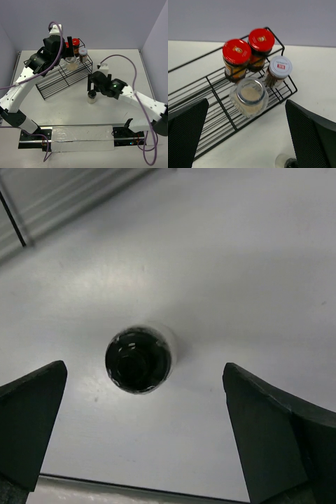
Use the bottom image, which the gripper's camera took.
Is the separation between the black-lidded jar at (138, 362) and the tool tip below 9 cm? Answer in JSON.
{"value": true}
